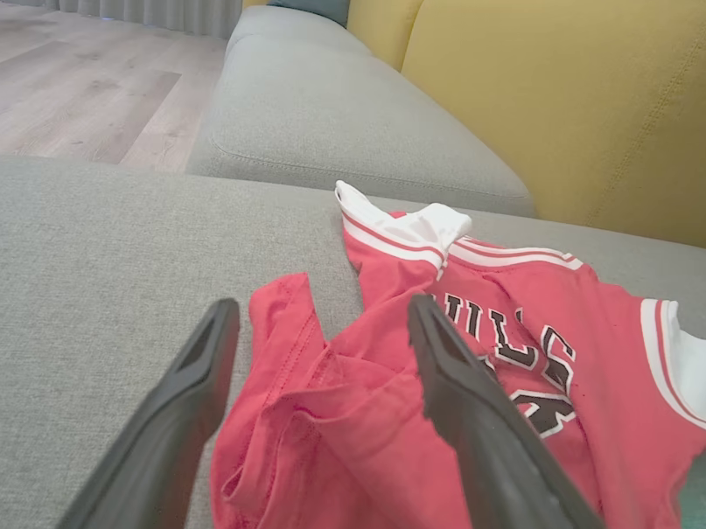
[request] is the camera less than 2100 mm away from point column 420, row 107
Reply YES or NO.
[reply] YES
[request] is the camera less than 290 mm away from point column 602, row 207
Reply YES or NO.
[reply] NO
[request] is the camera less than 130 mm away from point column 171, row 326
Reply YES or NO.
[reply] NO
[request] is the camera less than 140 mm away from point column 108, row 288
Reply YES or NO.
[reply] NO
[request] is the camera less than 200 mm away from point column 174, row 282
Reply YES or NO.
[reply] NO
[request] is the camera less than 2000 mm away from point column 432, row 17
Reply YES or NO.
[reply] YES
